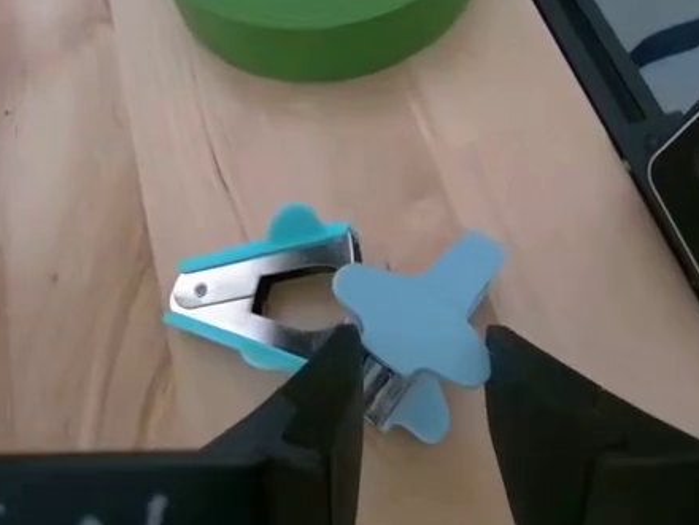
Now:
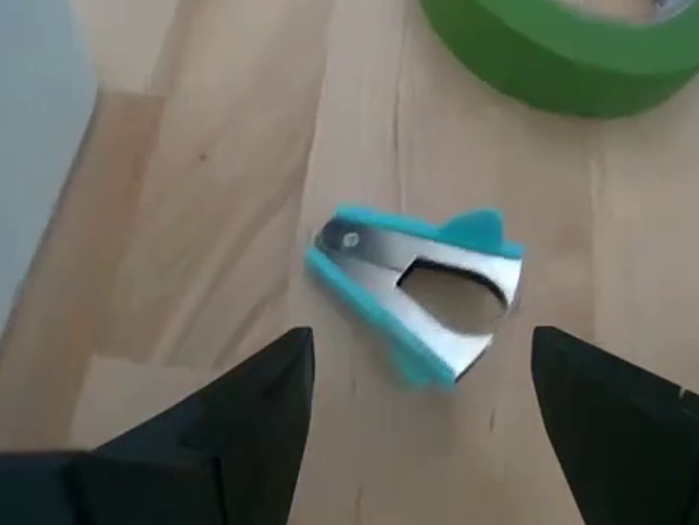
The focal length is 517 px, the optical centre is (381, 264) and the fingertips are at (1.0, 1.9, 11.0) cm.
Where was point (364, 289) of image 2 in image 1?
[227, 330]
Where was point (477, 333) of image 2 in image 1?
[340, 318]
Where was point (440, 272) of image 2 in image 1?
[291, 279]
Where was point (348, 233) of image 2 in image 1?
[195, 284]
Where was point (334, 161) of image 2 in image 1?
[171, 223]
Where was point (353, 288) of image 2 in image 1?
[218, 334]
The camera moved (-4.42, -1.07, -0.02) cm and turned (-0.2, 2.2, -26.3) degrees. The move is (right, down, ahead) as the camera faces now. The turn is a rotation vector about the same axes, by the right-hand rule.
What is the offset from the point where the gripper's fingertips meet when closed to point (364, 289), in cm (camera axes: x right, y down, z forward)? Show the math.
Same point in image 1: (227, 330)
Lens distortion: small
Corrected for the turn = (227, 330) rotated by (0.2, -2.2, 26.3) degrees = (193, 249)
Parallax in x = 193 - 364 = -171 px
Pixels from centre = 193 - 381 = -188 px
Depth = (focal length × move right - pixels from centre × move ahead) / parallax = (517 × (-4.42) - (-188) × (-0.02)) / (-171) = (-2285.14 - 3.76) / (-171) = -2288.9 / (-171) = 13.4 cm
Right of the camera = (x - centre x) × depth / focal length = (364 - 381) × 13.4 / 517 = -0.4 cm
Down from the camera = (y - centre y) × depth / focal length = (289 - 264) × 13.4 / 517 = 0.6 cm
Offset = (right, down, depth) - fingertips = (-0.4, 0.6, 13.4) - (1.0, 1.9, 11.0) = (-1.4, -1.3, 2.4) cm
Is that point where the fingertips would close? no
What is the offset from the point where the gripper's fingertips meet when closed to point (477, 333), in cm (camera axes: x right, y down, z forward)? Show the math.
Same point in image 1: (340, 318)
Lens distortion: small
Corrected for the turn = (340, 318) rotated by (0.2, -2.2, 26.3) degrees = (301, 288)
Parallax in x = 301 - 477 = -176 px
Pixels from centre = 301 - 381 = -80 px
Depth = (focal length × move right - pixels from centre × move ahead) / parallax = (517 × (-4.42) - (-80) × (-0.02)) / (-176) = (-2285.14 - 1.6) / (-176) = -2286.74 / (-176) = 13.0 cm
Right of the camera = (x - centre x) × depth / focal length = (477 - 381) × 13.0 / 517 = 2.4 cm
Down from the camera = (y - centre y) × depth / focal length = (333 - 264) × 13.0 / 517 = 1.7 cm
Offset = (right, down, depth) - fingertips = (2.4, 1.7, 13.0) - (1.0, 1.9, 11.0) = (1.4, -0.2, 2.0) cm
Is that point where the fingertips would close? no
